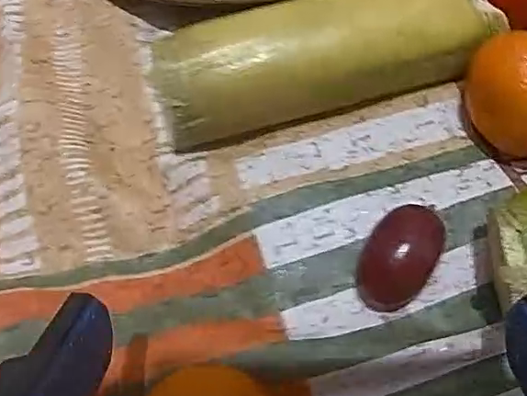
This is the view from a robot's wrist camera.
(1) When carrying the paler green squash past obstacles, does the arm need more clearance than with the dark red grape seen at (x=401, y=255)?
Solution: Yes
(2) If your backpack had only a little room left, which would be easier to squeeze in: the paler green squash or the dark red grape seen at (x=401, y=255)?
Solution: The dark red grape
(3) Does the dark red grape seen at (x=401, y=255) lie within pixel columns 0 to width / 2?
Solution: No
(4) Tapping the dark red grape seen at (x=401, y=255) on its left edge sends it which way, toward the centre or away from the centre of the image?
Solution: Away from the centre
